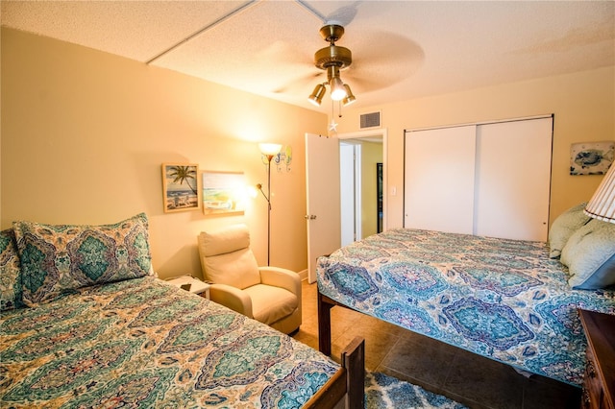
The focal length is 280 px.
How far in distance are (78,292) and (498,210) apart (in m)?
3.93

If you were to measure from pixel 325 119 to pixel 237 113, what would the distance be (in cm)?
167

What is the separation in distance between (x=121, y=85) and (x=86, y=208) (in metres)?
1.02

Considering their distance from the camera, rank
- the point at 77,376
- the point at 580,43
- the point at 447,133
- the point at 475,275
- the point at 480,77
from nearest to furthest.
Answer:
the point at 77,376, the point at 475,275, the point at 580,43, the point at 480,77, the point at 447,133

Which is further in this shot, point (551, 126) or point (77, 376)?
point (551, 126)

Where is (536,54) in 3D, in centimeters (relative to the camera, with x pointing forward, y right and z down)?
(232, 188, -123)

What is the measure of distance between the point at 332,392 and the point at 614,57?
3.44 meters

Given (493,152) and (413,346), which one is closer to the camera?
(413,346)

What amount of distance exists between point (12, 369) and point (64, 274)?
726mm

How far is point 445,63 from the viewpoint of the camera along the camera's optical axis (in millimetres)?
2482

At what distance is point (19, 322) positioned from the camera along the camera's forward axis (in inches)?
56.3

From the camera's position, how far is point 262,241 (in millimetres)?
3479

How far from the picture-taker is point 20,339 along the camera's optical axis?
1283mm

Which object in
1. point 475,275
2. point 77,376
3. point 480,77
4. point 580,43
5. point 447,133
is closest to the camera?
point 77,376

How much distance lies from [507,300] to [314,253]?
2.45 m

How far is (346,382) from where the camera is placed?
3.63 feet

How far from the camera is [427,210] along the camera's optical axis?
368 cm

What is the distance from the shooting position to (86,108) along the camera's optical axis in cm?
214

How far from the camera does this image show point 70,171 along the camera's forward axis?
2078 millimetres

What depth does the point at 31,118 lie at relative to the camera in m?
1.91

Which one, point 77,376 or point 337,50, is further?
point 337,50

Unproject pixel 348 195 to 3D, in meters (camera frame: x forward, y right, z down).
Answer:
(5.53, 0.80, -0.18)

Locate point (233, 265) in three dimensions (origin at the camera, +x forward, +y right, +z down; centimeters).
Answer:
(271, -71, 58)
